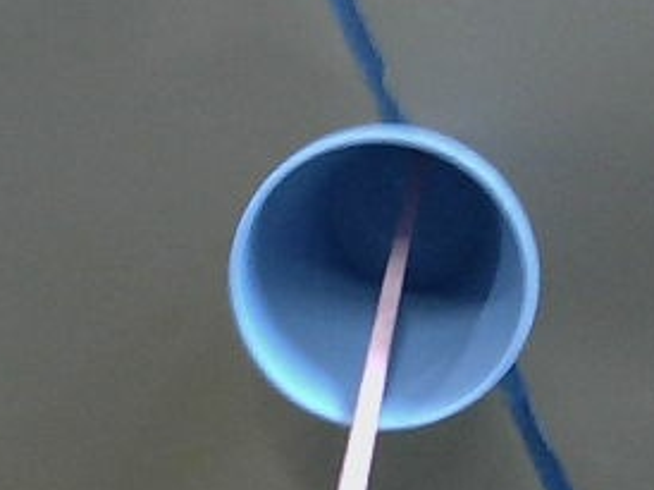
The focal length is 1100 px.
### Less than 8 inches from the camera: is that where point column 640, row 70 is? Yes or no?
no

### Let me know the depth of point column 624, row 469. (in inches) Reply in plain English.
The depth is 16 inches.

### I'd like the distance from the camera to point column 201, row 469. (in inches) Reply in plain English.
The depth is 17 inches.

